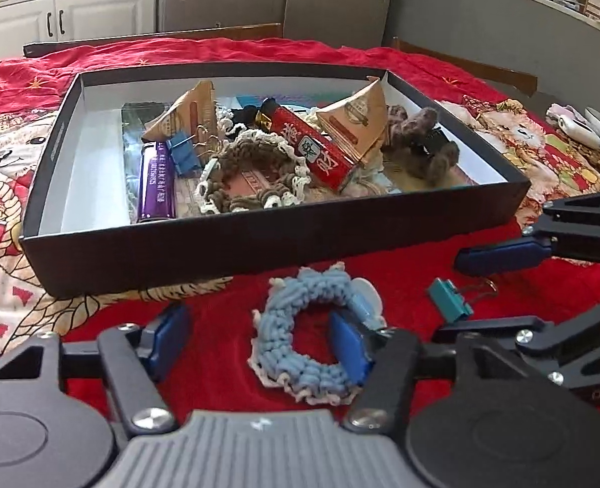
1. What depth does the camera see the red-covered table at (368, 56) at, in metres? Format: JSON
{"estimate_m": 0.522}
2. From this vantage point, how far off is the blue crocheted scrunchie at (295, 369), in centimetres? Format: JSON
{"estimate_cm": 14.3}
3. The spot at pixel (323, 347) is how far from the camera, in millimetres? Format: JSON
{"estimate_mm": 163}
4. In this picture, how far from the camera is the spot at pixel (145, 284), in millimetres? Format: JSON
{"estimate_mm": 167}
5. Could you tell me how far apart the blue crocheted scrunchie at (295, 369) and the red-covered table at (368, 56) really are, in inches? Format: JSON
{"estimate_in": 20.5}
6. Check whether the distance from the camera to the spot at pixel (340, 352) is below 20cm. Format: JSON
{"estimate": true}
